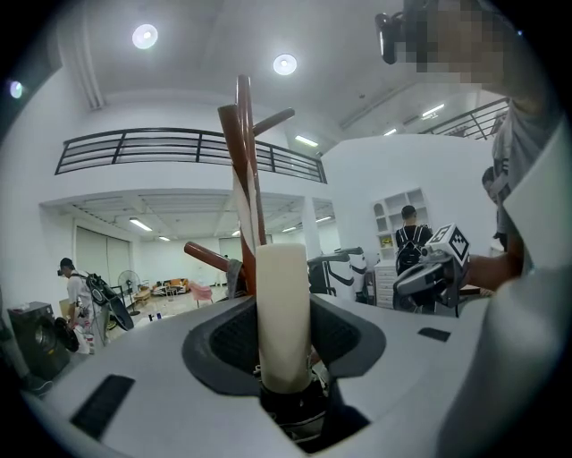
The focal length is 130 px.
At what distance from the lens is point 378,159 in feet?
7.25

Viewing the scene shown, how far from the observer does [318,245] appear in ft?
9.13

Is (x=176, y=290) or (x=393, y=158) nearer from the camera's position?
(x=393, y=158)

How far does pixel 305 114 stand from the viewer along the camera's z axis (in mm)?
3619

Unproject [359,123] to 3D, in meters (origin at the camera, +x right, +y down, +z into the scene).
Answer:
(3.068, -4.266, 4.220)

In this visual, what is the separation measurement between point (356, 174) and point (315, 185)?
3.128ft

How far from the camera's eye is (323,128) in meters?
4.14

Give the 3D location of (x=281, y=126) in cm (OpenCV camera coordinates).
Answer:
(-5.8, -299.1, 338.2)

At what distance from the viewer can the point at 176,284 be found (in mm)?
5248

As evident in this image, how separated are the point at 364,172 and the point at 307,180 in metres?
1.25

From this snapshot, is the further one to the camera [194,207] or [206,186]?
[194,207]

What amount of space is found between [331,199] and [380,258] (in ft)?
5.97

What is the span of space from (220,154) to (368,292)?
144.08 inches

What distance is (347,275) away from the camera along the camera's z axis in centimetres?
188.0

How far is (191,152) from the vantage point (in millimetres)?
1889

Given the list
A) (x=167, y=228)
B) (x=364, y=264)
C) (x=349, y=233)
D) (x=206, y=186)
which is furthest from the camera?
(x=167, y=228)

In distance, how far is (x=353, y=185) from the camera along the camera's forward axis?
2.76 m
